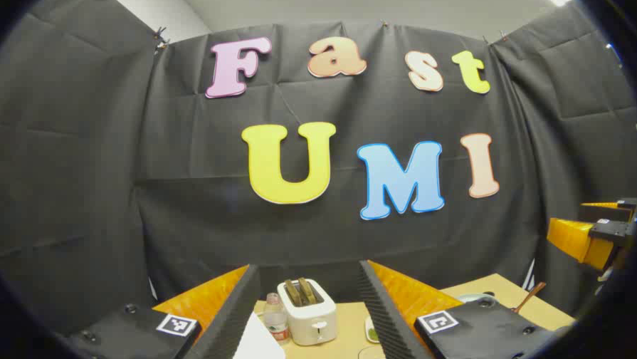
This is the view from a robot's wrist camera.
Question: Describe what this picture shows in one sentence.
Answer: A gripper with dark jaws and orange parts faces a table holding a white toaster and a bottle, in front of a black curtain with colorful letters spelling "Fast UMI".

Question: In the actual world, the spot at pixel [238, 18] is how far from the small bottle at [275, 320]? (in inches)
Answer: Looks like 113.5 inches.

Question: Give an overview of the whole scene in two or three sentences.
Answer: Black fabric hangs as a backdrop, decorated with large pastel letters that read "Fast UMI". Below it is a light wooden table with a white toaster and a small bottle on it. The gripper's two jaws reach in from the bottom of the view, and another orange and black device is visible at the right edge.

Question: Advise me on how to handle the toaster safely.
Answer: Hold it by its sides, avoiding the slots.

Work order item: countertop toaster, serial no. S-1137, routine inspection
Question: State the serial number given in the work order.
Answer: The serial number is S-1137.

Question: which is nearer, the white toaster at [307, 320] or the spot at pixel [181, 38]
Answer: The white toaster at [307, 320] is the nearer one.

Question: Which is nearer to us in this shot, the spot at pixel [260, 77] or the small bottle at [275, 320]?
Answer: The nearer one is the small bottle at [275, 320].

